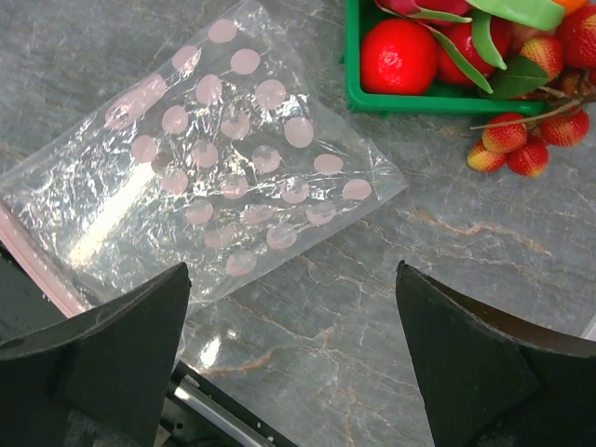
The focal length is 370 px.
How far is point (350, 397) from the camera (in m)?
0.381
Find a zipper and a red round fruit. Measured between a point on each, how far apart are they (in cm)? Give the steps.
Zipper: pixel (47, 275), depth ~ 33.6 cm
Red round fruit: pixel (399, 56), depth ~ 32.4 cm
Offset in the image plane ~ 38.0 cm
Depth offset = 33.6 - 32.4 = 1.2 cm
Straight-line distance = sqrt(offset in the image plane**2 + depth offset**2) = sqrt(38.0**2 + 1.2**2) = 38.0 cm
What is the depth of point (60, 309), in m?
0.327
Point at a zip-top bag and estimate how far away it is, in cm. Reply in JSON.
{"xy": [215, 177], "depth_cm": 33.7}
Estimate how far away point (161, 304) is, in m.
0.118
